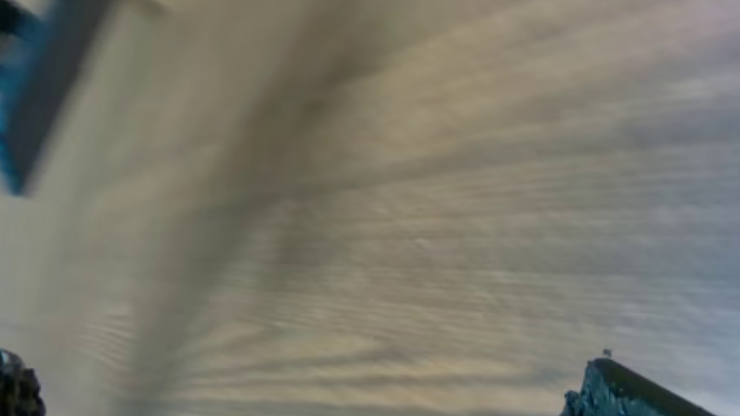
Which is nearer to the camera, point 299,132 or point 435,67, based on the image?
point 435,67

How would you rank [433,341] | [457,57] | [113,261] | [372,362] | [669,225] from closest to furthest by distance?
1. [669,225]
2. [433,341]
3. [372,362]
4. [457,57]
5. [113,261]

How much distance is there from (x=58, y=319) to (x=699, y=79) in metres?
0.779

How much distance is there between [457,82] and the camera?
0.904 ft

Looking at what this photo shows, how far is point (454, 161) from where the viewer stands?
0.848 ft

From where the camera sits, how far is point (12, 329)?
82.4 centimetres

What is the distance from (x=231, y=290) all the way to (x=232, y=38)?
1.053 ft

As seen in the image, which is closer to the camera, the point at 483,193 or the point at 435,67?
the point at 483,193

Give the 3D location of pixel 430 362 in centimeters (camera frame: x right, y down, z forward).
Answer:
(2.4, 6.2, 22.8)

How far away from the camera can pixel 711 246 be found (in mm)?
168

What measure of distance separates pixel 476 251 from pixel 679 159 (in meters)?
0.079

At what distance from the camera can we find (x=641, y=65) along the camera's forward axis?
204 millimetres

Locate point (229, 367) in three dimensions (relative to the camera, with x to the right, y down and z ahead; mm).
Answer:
(-88, 99, 341)

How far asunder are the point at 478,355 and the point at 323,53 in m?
0.261

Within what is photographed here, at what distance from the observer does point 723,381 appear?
0.510ft

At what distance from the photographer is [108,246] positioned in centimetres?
66.2

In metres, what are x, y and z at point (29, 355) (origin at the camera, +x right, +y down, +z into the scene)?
(-0.505, 0.220, 0.782)

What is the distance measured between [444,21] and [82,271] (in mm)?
625

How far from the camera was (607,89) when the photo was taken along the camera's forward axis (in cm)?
21.1

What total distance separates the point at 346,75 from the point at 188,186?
0.233 m

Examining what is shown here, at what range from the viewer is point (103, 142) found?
3.073 ft

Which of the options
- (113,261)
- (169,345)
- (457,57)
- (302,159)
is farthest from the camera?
(113,261)

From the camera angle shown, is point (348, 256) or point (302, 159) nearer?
point (348, 256)
